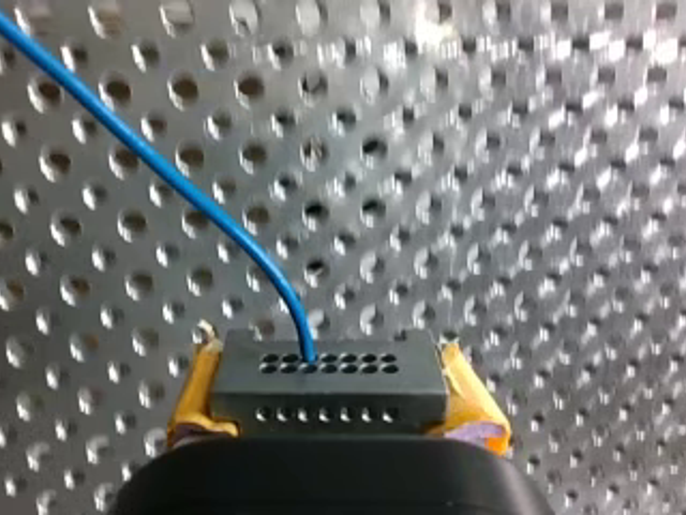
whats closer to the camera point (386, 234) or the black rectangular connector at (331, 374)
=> the black rectangular connector at (331, 374)
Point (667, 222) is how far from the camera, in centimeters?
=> 25.1 centimeters
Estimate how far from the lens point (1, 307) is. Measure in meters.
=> 0.205 meters
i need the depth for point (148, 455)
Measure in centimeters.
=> 23.3 centimeters
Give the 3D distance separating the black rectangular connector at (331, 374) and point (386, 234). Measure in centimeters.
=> 11.5 centimeters
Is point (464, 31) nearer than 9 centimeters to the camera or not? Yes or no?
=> no
